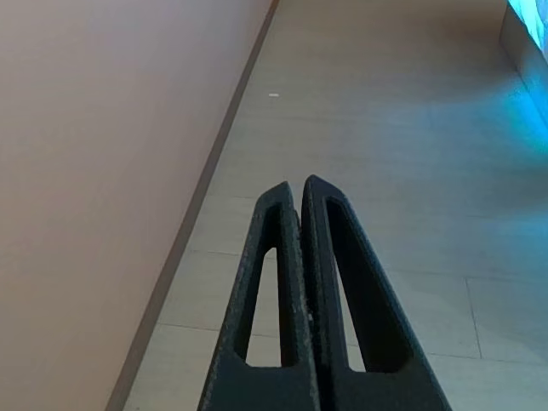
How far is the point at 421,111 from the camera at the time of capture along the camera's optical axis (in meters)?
1.63

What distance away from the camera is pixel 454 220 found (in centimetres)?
122.6

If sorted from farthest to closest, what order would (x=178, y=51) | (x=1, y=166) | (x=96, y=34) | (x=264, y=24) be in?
(x=264, y=24)
(x=178, y=51)
(x=96, y=34)
(x=1, y=166)

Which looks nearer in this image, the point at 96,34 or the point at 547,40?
the point at 96,34

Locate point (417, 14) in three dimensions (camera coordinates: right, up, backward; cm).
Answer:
(57.9, 77.6, -229.9)

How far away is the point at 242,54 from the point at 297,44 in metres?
0.43

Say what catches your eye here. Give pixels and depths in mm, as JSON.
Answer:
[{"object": "floor", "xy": [385, 165], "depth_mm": 1401}]

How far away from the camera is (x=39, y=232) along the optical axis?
587 millimetres

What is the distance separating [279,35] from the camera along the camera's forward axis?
2.11 m

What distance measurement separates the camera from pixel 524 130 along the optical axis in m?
1.54

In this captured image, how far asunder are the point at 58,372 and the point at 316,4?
2089 mm

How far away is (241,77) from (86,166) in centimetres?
107.1

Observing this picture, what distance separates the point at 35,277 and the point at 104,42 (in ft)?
1.05

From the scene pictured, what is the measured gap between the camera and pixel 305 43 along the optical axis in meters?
2.05

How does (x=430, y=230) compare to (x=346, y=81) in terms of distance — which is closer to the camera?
(x=430, y=230)

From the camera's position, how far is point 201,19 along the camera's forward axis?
1193 millimetres

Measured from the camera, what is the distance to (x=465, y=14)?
7.512ft

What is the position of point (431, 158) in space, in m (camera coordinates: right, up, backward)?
(0.399, 0.119, -1.433)
